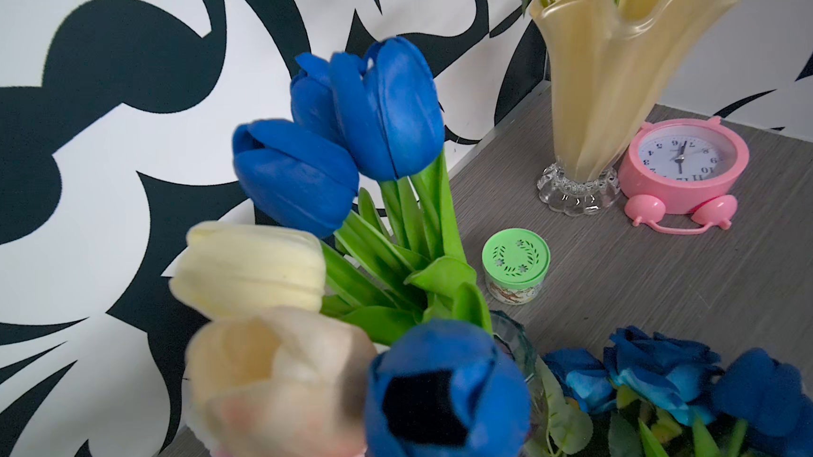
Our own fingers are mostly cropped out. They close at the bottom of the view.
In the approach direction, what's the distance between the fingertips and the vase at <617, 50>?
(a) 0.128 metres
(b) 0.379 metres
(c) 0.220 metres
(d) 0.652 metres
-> c
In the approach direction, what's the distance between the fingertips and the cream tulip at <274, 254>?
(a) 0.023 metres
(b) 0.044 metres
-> a
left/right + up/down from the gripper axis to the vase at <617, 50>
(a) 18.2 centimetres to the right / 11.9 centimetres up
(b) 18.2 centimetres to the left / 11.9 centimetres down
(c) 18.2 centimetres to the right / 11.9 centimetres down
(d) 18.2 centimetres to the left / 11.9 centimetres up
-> a
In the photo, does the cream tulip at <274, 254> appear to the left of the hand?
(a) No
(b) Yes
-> b
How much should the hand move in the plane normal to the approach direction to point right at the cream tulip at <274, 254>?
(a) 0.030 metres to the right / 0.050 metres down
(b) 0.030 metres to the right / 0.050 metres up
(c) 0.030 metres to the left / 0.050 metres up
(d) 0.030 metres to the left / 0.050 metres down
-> c
